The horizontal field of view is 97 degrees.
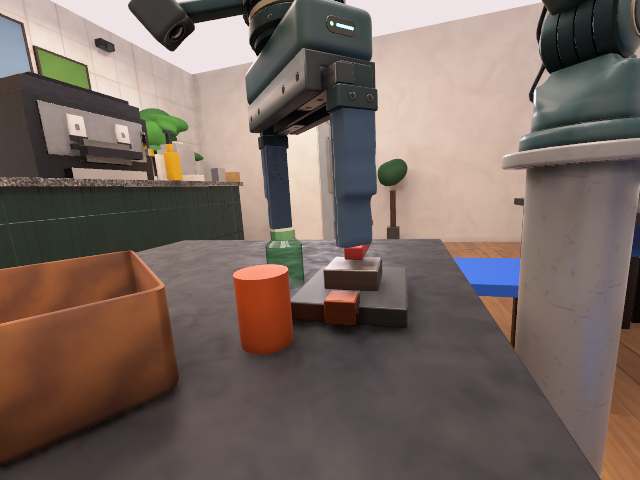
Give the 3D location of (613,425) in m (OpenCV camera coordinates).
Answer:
(1.043, 0.659, 1.014)

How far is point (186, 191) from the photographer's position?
2900 millimetres

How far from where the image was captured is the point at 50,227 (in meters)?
1.784

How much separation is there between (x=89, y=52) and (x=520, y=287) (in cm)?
478.0

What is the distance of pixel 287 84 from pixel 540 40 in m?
0.411

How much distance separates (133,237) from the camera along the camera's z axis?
2330 mm

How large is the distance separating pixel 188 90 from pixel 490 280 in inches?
216.11

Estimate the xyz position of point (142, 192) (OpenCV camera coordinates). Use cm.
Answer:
(-150.1, -40.2, 241.3)

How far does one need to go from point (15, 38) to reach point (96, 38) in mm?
921

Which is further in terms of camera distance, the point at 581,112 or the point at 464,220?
the point at 464,220

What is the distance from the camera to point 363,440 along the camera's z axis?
0.140 metres

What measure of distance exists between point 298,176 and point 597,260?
11.932 ft

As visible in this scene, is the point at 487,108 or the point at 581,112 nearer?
the point at 581,112

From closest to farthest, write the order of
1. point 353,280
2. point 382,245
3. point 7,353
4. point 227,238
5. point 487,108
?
point 7,353 < point 353,280 < point 382,245 < point 227,238 < point 487,108

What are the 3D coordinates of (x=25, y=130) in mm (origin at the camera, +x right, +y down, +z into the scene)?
(-1853, -689, 1795)

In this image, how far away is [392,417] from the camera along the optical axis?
0.503 feet

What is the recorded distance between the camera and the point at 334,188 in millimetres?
161

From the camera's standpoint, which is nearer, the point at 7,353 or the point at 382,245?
the point at 7,353

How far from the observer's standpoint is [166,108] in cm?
444.2

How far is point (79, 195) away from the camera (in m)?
1.945

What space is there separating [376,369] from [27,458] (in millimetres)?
192

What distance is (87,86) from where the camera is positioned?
3312 mm

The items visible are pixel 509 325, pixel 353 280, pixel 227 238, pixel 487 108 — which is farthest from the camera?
pixel 487 108
